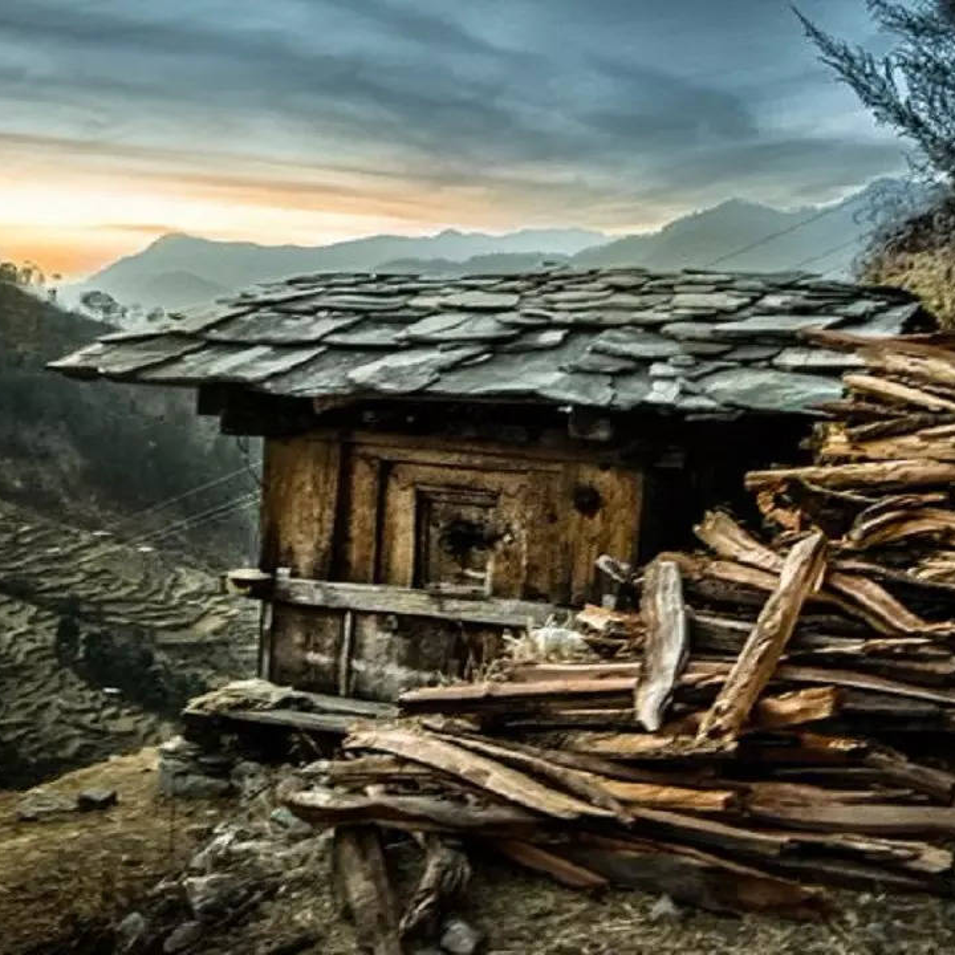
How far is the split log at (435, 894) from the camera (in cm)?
360.5
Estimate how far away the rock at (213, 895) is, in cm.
435.2
